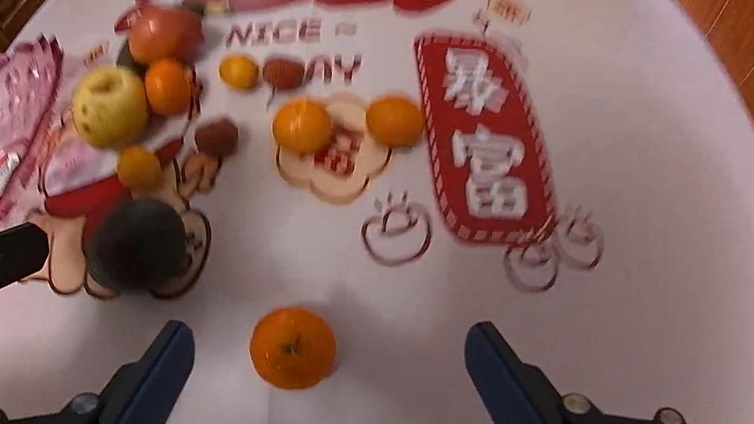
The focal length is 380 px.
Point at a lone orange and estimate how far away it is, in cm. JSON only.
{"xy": [293, 346], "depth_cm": 17.4}
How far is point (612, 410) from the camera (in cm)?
17.2
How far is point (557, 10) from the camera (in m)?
0.331
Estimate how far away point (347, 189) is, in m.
0.250
